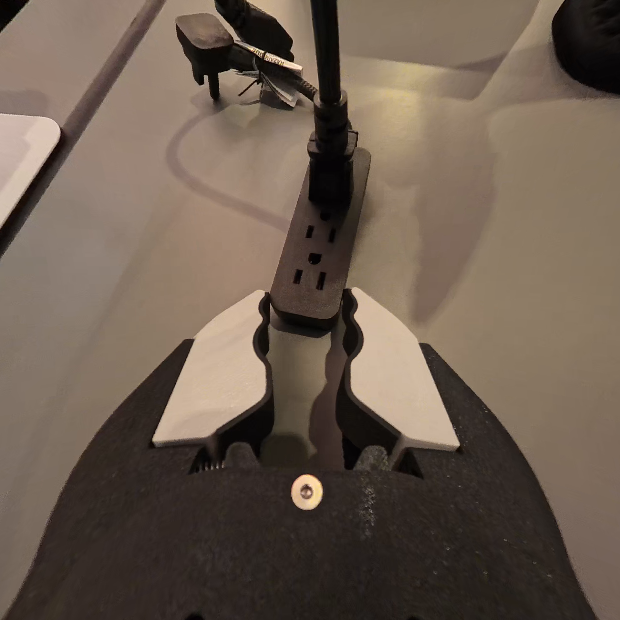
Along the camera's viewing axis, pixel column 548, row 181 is 6.9 inches out.
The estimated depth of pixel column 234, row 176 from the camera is 7.8 inches.
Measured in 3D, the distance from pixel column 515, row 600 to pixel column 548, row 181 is 9.0 inches.
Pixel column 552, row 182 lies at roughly 6.9 inches from the camera.
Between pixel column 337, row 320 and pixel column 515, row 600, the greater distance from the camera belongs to pixel column 337, row 320.
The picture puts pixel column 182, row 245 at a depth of 7.1 inches.
